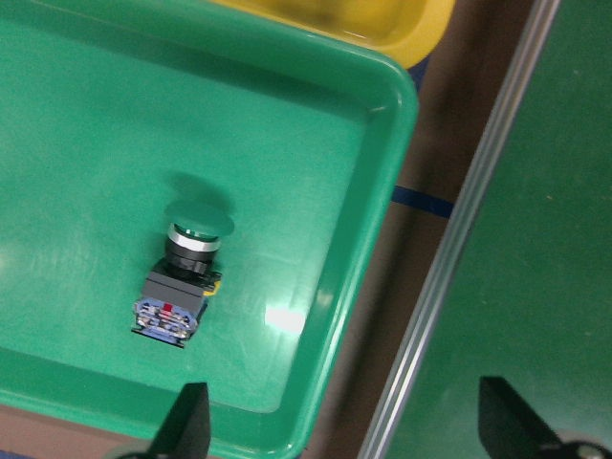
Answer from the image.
- viewer distance to point (x=4, y=22): 0.24 m.
- camera-to-point (x=78, y=163) distance: 0.26 m.
- point (x=381, y=433) depth estimate: 0.23 m.
- point (x=565, y=268) range from camera: 0.21 m.
